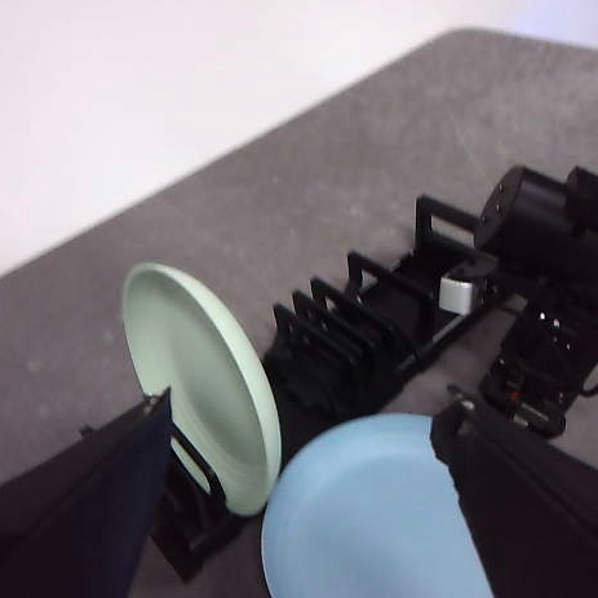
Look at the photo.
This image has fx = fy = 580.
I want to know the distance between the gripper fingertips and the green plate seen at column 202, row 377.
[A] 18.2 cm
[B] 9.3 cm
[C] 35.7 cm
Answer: C
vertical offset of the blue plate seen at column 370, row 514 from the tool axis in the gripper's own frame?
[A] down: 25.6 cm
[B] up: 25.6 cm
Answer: A
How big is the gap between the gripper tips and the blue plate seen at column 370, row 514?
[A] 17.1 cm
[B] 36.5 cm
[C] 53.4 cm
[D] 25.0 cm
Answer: B
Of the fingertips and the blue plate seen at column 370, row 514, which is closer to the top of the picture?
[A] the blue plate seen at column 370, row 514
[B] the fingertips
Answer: B
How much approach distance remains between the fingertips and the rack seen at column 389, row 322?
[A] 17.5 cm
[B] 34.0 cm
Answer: B
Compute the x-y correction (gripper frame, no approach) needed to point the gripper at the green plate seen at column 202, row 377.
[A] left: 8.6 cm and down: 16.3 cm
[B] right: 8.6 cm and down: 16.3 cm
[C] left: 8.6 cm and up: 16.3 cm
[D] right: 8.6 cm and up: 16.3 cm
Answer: A
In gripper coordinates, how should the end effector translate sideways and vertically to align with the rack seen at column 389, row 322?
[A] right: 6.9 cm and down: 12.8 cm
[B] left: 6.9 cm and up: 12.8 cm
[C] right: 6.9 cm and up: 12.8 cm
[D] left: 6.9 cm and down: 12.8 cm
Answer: A
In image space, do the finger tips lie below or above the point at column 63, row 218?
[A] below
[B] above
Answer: A
